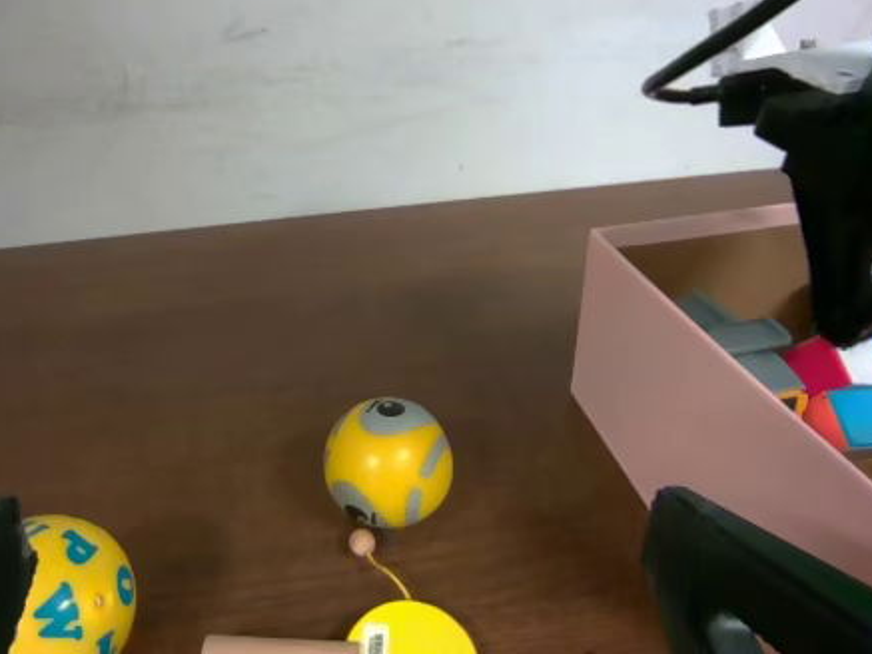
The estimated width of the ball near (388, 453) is 2.1 inches.
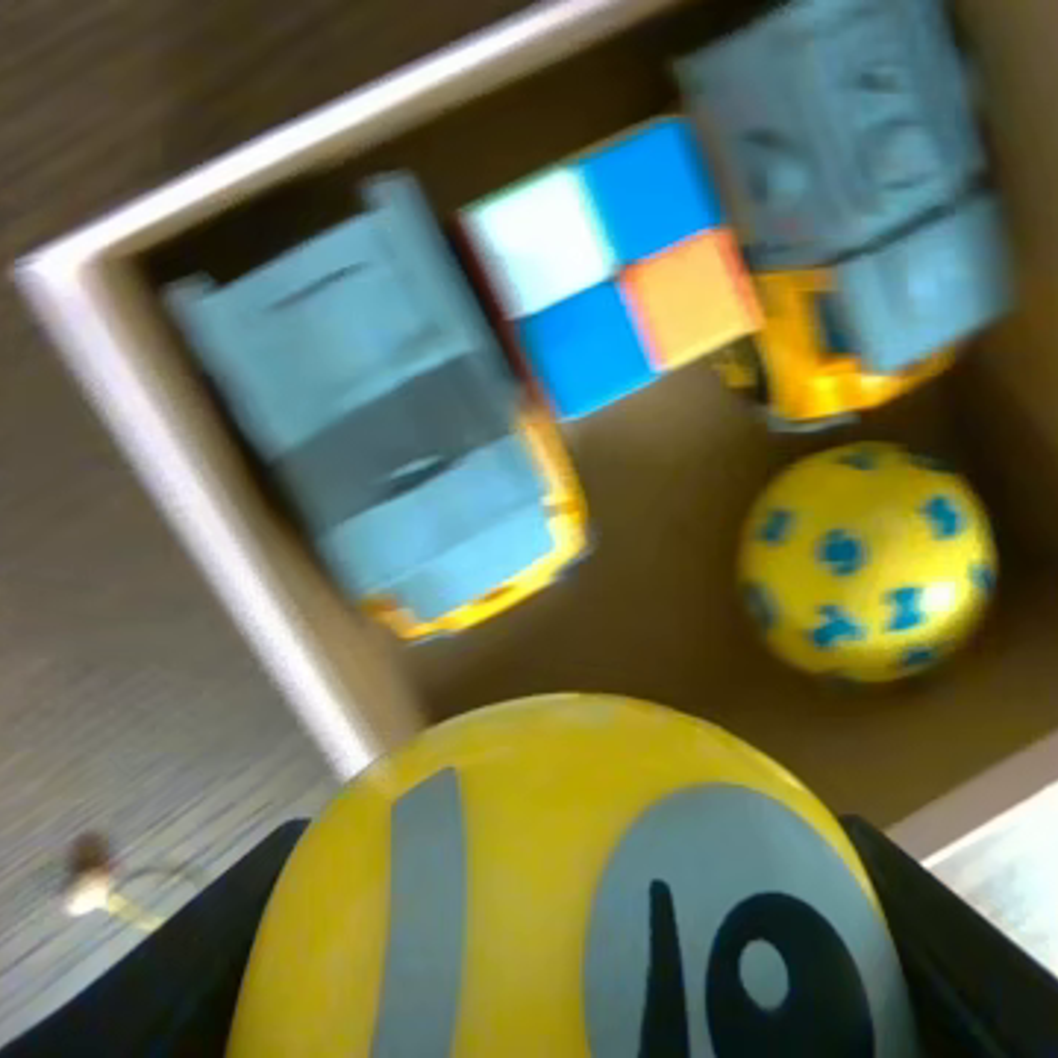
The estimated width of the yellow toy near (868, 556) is 2.4 inches.
